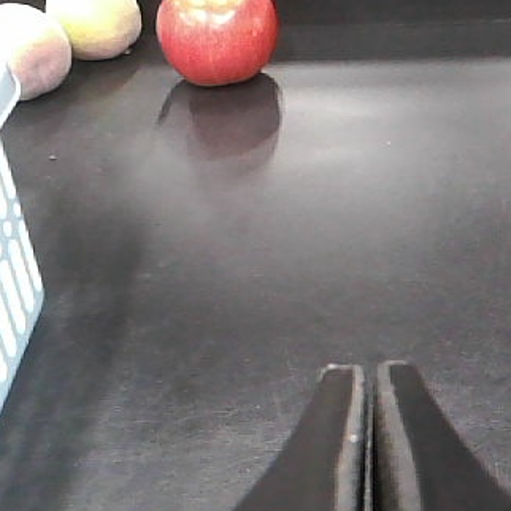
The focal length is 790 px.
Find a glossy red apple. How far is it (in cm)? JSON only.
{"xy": [218, 26], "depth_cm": 64.6}
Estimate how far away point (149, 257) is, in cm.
50.9
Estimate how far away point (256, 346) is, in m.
0.440
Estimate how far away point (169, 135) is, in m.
0.634
